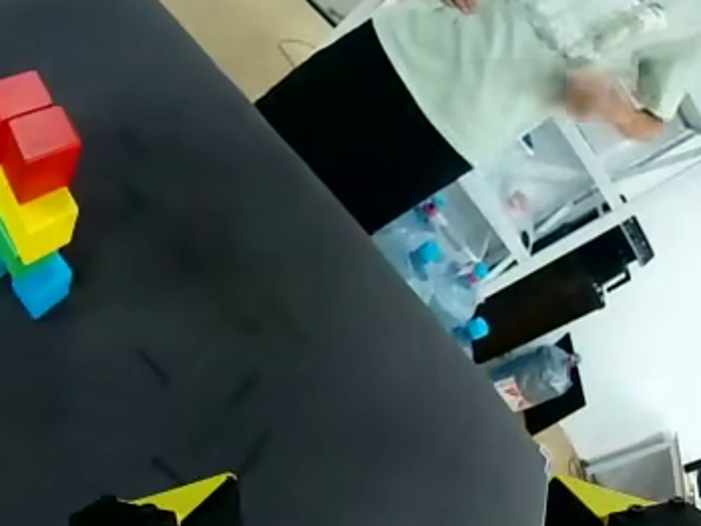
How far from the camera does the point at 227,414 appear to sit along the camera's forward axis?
0.270 meters

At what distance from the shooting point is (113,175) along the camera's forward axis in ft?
0.995

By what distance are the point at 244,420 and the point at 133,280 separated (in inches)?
4.99

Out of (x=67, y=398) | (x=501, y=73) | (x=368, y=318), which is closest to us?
(x=67, y=398)

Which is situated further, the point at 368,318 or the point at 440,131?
the point at 440,131

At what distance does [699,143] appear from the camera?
1270 millimetres

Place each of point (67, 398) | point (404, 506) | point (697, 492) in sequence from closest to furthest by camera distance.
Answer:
1. point (67, 398)
2. point (404, 506)
3. point (697, 492)

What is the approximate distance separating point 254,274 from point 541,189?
5.660 feet

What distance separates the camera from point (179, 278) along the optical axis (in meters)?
0.303

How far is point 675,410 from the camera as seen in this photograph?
5.636 ft

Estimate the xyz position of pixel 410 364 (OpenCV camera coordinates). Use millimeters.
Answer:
(62, 105, 428)

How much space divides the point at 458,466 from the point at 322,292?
22.8cm

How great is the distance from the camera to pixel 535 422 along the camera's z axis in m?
1.833

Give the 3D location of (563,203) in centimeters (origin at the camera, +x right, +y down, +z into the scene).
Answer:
(94.6, -29.8, 174.5)

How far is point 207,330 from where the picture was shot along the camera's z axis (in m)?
0.296

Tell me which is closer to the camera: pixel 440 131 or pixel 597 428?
pixel 440 131

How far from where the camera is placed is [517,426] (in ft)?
1.681

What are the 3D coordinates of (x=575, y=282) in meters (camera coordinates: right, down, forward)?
(0.902, 0.054, 1.547)

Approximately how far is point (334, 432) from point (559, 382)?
160.9 centimetres

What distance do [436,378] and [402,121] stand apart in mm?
423

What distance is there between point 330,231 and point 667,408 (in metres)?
2.305

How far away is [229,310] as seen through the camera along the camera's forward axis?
0.319m

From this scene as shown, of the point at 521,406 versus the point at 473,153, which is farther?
the point at 521,406
